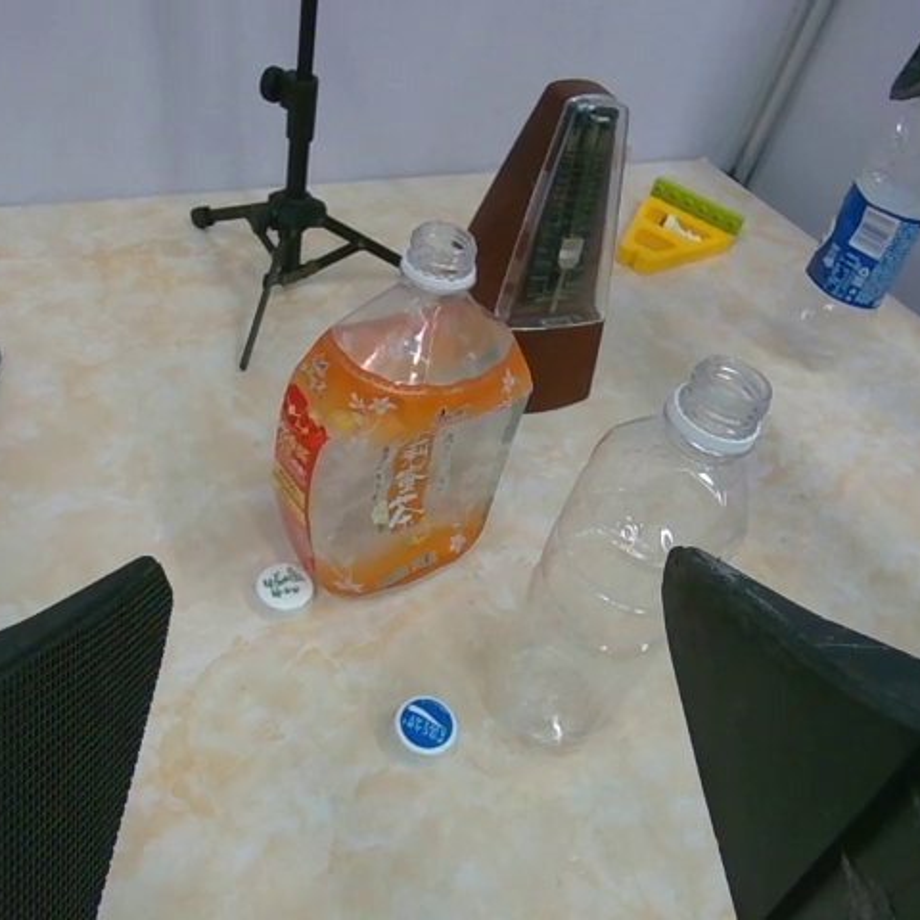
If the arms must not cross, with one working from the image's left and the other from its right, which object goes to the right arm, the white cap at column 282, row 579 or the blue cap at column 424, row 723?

The blue cap

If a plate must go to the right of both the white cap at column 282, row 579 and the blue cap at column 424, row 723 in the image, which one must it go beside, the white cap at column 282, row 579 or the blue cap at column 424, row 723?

The blue cap

